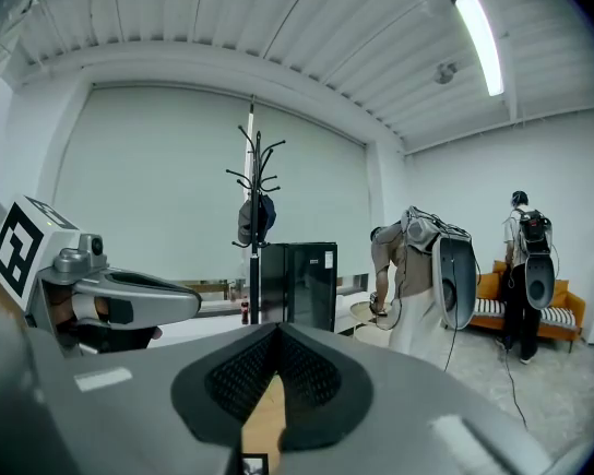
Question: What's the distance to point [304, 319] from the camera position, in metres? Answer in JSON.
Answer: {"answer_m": 0.941}

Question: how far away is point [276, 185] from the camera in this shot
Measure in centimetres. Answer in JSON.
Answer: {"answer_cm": 157.3}

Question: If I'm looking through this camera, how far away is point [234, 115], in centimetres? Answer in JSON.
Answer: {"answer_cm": 137.7}

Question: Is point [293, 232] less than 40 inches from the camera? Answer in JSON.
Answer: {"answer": false}

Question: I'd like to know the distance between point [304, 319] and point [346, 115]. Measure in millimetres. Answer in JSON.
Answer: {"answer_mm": 2331}

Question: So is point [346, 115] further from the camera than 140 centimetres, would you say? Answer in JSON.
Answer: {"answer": true}

